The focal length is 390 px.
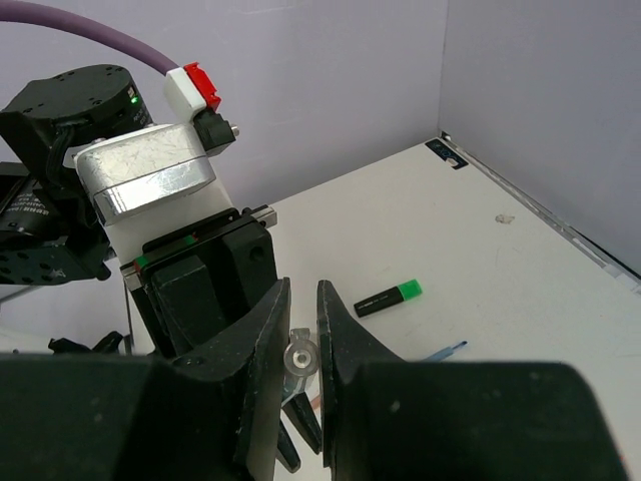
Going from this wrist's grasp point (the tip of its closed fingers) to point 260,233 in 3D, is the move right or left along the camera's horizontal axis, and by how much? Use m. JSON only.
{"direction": "left", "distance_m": 0.022}

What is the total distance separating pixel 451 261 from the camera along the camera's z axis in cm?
62.2

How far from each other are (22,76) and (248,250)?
55.8 centimetres

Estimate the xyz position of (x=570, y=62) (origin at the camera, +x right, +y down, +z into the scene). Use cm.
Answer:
(35.6, -26.2, 55.4)

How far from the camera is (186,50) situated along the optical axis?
58.9 centimetres

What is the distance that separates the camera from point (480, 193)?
0.70 m

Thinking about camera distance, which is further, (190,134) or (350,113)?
(350,113)

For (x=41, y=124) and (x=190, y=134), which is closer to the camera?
(x=190, y=134)

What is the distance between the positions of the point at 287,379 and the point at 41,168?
0.608ft

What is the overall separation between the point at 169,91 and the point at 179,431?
0.14 m

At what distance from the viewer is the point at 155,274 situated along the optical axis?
0.17 metres

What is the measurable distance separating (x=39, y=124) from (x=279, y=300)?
157mm

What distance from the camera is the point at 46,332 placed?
25.41 inches

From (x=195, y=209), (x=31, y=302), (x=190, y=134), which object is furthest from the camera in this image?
(x=31, y=302)

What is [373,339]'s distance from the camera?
91mm

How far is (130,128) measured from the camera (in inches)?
8.07

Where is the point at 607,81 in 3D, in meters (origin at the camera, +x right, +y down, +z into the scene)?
(0.384, -0.221, 0.520)

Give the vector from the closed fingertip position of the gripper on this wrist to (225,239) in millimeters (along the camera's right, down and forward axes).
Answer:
(-38, -19, 33)

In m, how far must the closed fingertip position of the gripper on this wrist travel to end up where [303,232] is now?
0.56

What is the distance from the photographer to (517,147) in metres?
0.71

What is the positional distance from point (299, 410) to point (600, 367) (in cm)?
46.9

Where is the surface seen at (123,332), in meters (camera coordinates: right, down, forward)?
(-0.316, 0.137, 0.623)

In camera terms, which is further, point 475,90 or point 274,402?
point 475,90

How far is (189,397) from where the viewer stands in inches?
1.73

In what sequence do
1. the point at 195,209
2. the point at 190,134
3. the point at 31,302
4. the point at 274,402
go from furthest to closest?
the point at 31,302 → the point at 195,209 → the point at 190,134 → the point at 274,402

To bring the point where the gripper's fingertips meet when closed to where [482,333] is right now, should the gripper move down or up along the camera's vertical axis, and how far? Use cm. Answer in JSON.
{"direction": "down", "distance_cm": 10.3}

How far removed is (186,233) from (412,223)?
0.55m
